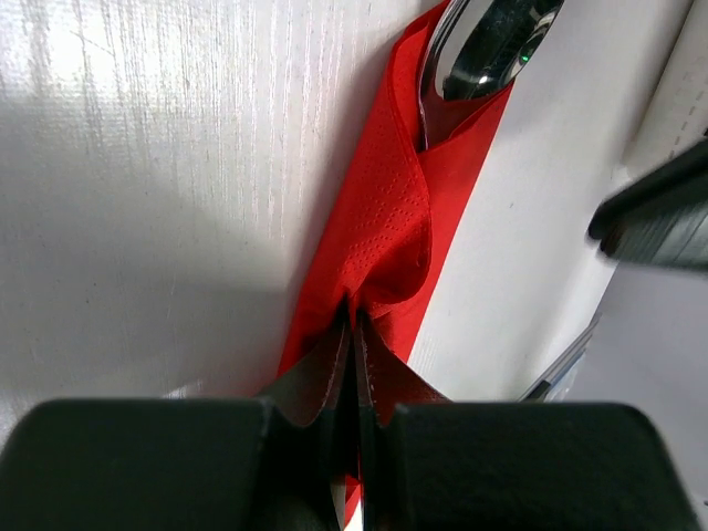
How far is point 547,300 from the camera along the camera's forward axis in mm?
373

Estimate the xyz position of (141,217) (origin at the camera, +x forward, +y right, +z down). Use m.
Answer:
(0.091, -0.041, -0.011)

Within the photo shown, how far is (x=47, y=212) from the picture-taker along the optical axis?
7.9 cm

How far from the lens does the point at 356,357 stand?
10.4 cm

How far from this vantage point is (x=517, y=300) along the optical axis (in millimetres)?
309

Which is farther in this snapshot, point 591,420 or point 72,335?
point 72,335

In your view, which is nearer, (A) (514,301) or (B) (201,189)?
(B) (201,189)

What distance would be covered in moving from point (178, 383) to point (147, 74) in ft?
0.243

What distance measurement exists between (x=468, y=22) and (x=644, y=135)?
30.1 cm

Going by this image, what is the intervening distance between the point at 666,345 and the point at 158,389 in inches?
28.06

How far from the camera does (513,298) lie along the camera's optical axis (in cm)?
29.9

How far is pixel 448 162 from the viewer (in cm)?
14.1

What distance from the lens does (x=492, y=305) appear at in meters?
0.274

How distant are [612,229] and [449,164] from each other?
5.2 centimetres

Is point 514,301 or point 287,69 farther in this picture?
point 514,301

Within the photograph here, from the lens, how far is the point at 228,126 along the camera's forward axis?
0.097 metres

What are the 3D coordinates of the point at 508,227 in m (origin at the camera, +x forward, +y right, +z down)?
(0.234, 0.091, -0.023)

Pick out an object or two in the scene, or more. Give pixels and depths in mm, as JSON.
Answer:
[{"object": "spoon", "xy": [487, 45], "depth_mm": 124}]
